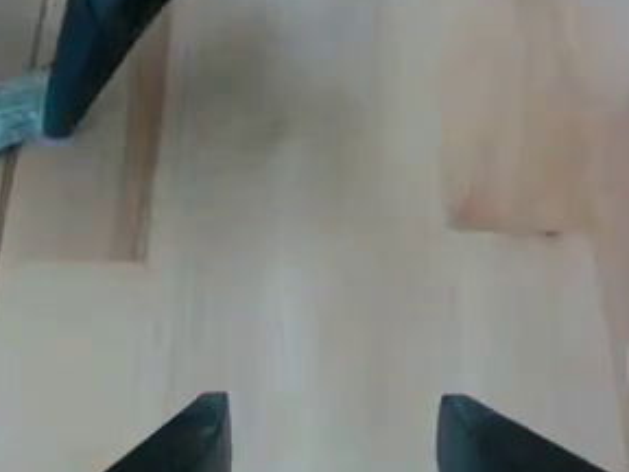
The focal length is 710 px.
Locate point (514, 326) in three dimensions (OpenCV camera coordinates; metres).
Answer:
(0.056, 0.026, 0.200)

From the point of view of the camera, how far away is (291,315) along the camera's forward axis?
198 mm

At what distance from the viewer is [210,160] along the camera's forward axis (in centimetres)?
22.0

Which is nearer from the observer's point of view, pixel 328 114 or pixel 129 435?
pixel 129 435

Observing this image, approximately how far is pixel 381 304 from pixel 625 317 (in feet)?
0.227

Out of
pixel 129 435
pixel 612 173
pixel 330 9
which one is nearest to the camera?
pixel 129 435

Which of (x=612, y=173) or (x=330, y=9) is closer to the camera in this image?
(x=612, y=173)

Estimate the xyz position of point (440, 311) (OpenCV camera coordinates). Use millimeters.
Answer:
(35, 22, 201)

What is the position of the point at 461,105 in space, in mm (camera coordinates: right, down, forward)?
(47, -41, 234)

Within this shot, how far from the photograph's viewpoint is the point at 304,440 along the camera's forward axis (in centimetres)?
18.2

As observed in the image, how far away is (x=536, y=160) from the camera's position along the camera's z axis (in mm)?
226

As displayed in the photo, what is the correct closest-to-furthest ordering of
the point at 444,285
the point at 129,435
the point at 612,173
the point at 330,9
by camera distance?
the point at 129,435 < the point at 444,285 < the point at 612,173 < the point at 330,9

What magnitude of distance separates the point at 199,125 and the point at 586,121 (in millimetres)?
123

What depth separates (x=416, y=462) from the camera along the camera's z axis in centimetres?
18.1

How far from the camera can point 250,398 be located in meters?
0.186

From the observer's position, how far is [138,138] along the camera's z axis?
0.222 m

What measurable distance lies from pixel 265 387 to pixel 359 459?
3.1 cm

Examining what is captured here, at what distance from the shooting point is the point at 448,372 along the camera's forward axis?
7.59 inches

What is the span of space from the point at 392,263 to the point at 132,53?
0.365ft

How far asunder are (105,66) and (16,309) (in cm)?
7.2

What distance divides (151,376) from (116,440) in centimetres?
1.9

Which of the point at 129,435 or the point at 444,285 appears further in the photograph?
the point at 444,285

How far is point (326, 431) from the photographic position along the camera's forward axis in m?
0.183
